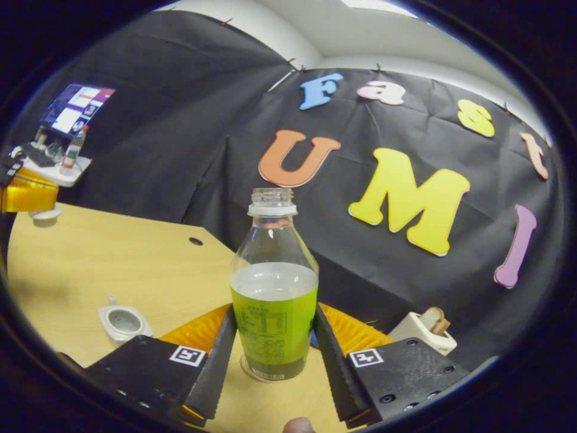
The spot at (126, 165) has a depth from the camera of 79.5 centimetres.
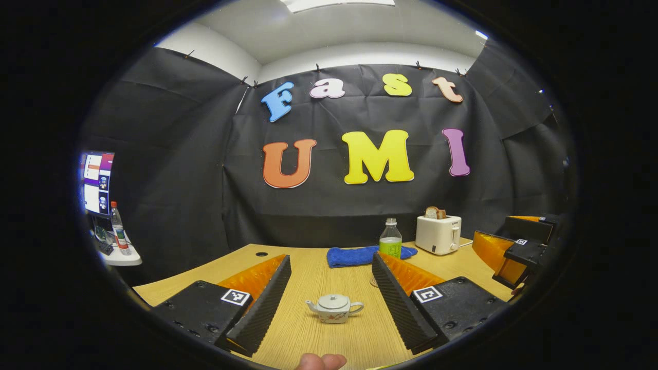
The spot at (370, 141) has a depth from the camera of 78.3 centimetres.
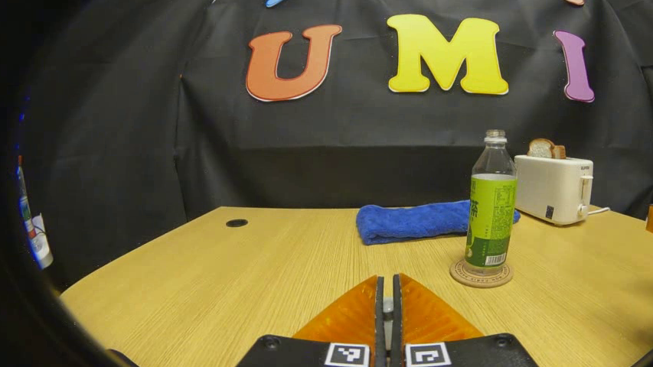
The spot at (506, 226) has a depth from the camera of 22.9 centimetres.
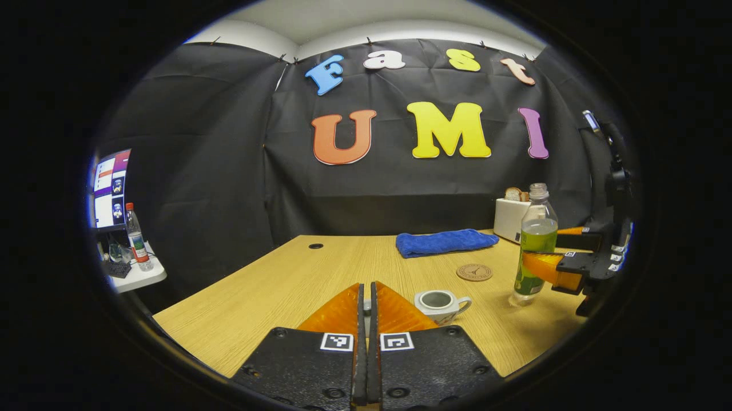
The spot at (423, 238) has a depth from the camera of 58.9 centimetres.
